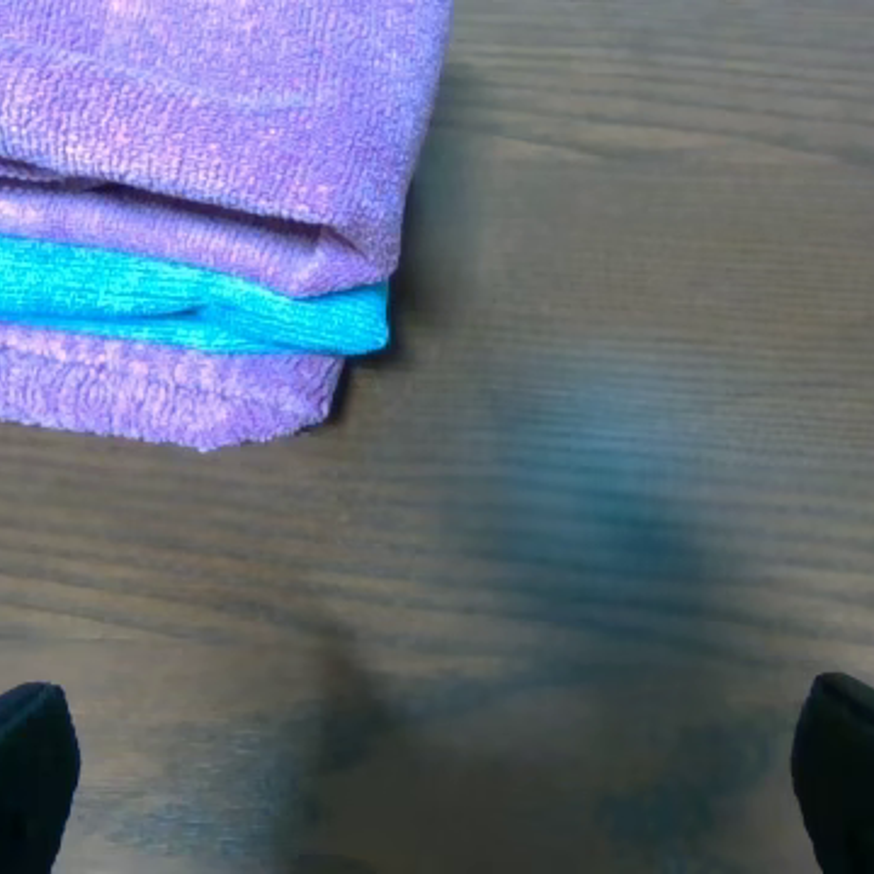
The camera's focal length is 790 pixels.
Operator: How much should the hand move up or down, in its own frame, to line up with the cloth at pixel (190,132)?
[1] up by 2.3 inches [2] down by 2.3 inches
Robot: 1
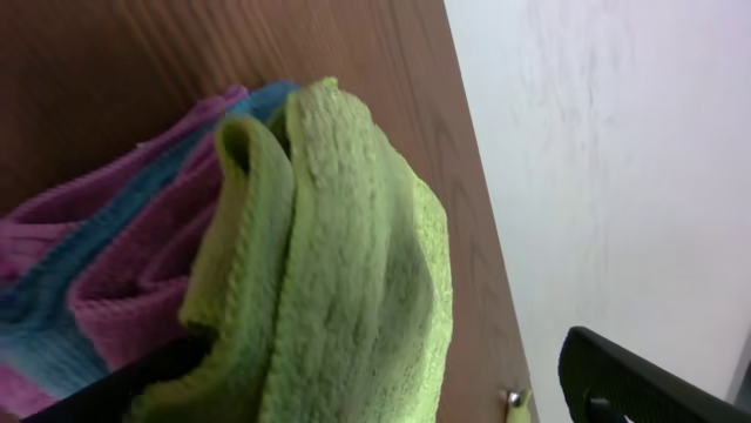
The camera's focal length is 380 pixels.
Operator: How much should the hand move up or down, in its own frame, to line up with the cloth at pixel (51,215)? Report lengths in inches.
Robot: Up by 0.6 inches
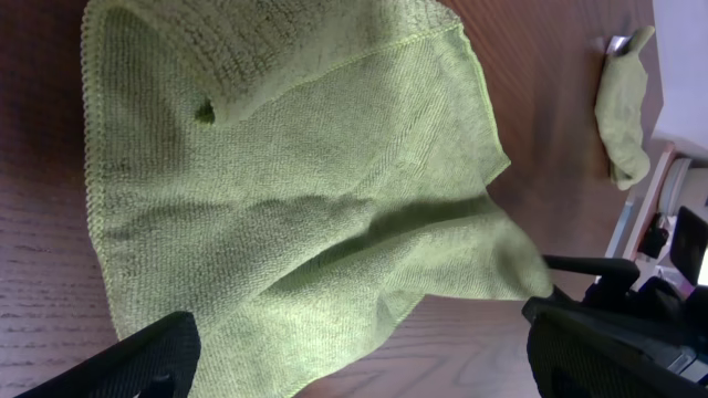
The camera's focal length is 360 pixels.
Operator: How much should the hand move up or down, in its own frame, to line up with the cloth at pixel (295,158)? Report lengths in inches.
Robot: Up by 0.6 inches
